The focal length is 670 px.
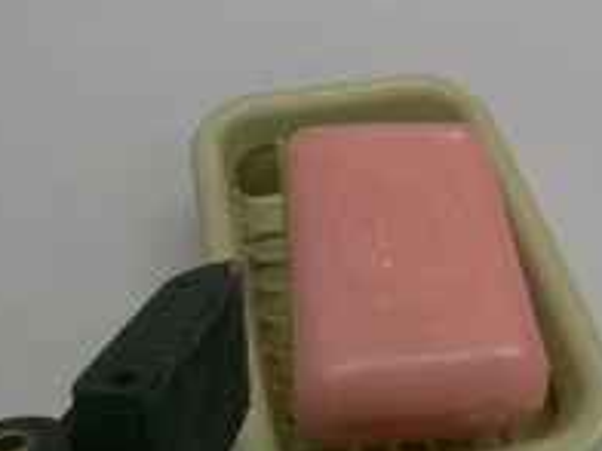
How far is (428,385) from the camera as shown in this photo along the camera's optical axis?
0.133 meters

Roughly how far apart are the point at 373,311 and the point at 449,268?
2.0 centimetres

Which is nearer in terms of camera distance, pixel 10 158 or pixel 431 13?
pixel 10 158

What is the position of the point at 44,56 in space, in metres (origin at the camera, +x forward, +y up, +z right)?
(0.257, 0.060, -0.091)

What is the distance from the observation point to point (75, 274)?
200mm

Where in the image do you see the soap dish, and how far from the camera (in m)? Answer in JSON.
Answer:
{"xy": [572, 427], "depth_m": 0.134}

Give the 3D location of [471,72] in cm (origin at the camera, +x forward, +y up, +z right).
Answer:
(24.8, 5.8, 6.4)

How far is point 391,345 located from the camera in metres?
0.135

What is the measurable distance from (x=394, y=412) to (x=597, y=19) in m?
0.208

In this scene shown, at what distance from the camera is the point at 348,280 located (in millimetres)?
144

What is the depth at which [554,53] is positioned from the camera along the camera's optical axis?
25.4cm

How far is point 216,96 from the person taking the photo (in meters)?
0.243

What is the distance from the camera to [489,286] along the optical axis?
14.2 centimetres

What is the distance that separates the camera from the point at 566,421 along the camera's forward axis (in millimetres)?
137

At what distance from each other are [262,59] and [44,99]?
0.251 feet

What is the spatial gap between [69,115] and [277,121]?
84 millimetres

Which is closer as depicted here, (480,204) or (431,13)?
(480,204)

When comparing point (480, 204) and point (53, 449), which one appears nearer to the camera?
point (53, 449)

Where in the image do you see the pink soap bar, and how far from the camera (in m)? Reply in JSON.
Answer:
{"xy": [406, 268], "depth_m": 0.145}
